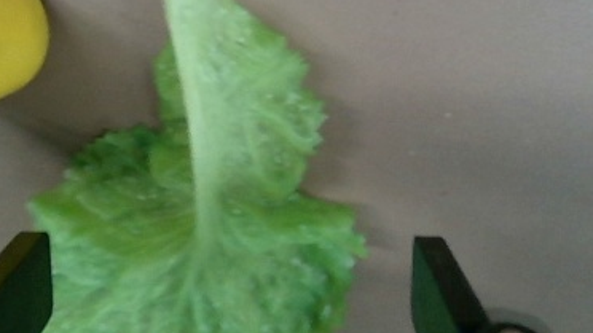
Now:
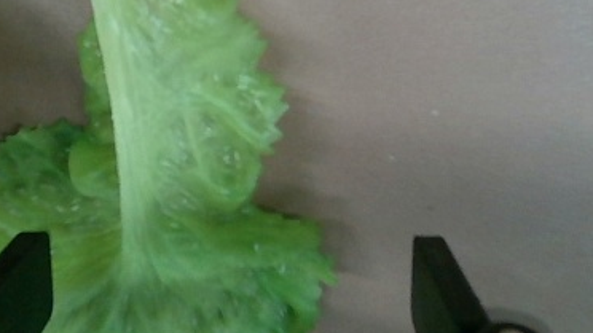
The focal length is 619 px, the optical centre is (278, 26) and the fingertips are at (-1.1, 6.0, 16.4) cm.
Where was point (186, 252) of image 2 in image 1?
[246, 232]
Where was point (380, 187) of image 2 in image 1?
[403, 176]
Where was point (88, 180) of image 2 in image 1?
[166, 176]
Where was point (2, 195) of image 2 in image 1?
[93, 186]
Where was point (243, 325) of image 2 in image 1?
[290, 289]
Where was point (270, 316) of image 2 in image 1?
[312, 281]
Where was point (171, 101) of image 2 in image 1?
[234, 116]
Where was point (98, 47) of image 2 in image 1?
[173, 71]
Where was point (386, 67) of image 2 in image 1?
[407, 79]
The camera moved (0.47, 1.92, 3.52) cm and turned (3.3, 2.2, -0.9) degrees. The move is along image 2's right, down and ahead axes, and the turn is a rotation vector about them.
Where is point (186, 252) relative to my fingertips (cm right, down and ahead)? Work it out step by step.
In image 1: (246, 232)
Lens distortion: small
Without the rotation = (246, 232) rotated by (-3.3, -2.2, 0.9) degrees = (218, 272)
Disparity in x = 218 - 186 = 32 px
Pixels from centre = 218 - 278 = -60 px
Depth = (focal length * move right - pixels from centre * move ahead) / disparity = (619 * 0.47 - (-60) * 3.52) / 32 = (290.93 - (-211.2)) / 32 = 502.13 / 32 = 15.7 cm
Right of the camera = (x - centre x) * depth / focal length = (186 - 278) * 15.7 / 619 = -2.3 cm
Down from the camera = (y - centre y) * depth / focal length = (252 - 26) * 15.7 / 619 = 5.7 cm
Offset = (right, down, depth) - fingertips = (-2.3, 5.7, 15.7) - (-1.1, 6.0, 16.4) = (-1.2, -0.3, -0.7) cm
Would closing now pinch that exact spot? yes
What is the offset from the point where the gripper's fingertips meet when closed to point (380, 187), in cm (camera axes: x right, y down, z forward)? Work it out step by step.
In image 1: (403, 176)
Lens distortion: small
Without the rotation = (403, 176) rotated by (-3.3, -2.2, 0.9) degrees = (378, 215)
Disparity in y = 215 - 187 = 28 px
Pixels from centre = 215 - 26 = 189 px
Depth = (focal length * move down - pixels from centre * move ahead) / disparity = (619 * 1.92 - 189 * 3.52) / 28 = (1188.48 - 665.28) / 28 = 523.2 / 28 = 18.7 cm
Right of the camera = (x - centre x) * depth / focal length = (380 - 278) * 18.7 / 619 = 3.1 cm
Down from the camera = (y - centre y) * depth / focal length = (187 - 26) * 18.7 / 619 = 4.9 cm
Offset = (right, down, depth) - fingertips = (3.1, 4.9, 18.7) - (-1.1, 6.0, 16.4) = (4.2, -1.1, 2.3) cm
Would closing now pinch that exact spot? no
